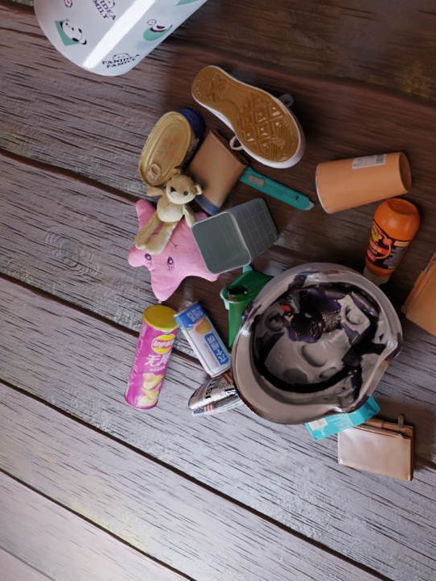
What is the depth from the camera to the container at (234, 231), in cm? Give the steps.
Opposite edges: (200, 253), (274, 222)
Real size across the line of sight ≈ 12.9 cm
Size in the image = sqrt((274 - 200)^2 + (253 - 222)^2) = 80 px
Focal length ≈ 740 px
Distance from the camera = focal length * real size / size in the image = 740 * 12.9 / 80 = 119.3 cm
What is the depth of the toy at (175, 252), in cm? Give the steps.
Opposite edges: (136, 202), (216, 279)
Real size across the line of sight ≈ 19.6 cm
Size in the image = sqrt((216 - 136)^2 + (279 - 202)^2) = 111 px
Distance from the camera = focal length * real size / size in the image = 740 * 19.6 / 111 = 130.7 cm
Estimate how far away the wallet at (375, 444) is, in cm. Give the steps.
Opposite edges: (337, 448), (413, 448)
Real size across the line of sight ≈ 12.8 cm
Size in the image = 413 - 337 = 76 px
Distance from the camera = focal length * real size / size in the image = 740 * 12.8 / 76 = 124.6 cm
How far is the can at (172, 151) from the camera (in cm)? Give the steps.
Opposite edges: (192, 109), (147, 185)
Real size across the line of sight ≈ 14.8 cm
Size in the image = sqrt((192 - 147)^2 + (185 - 109)^2) = 88 px
Distance from the camera = focal length * real size / size in the image = 740 * 14.8 / 88 = 124.5 cm
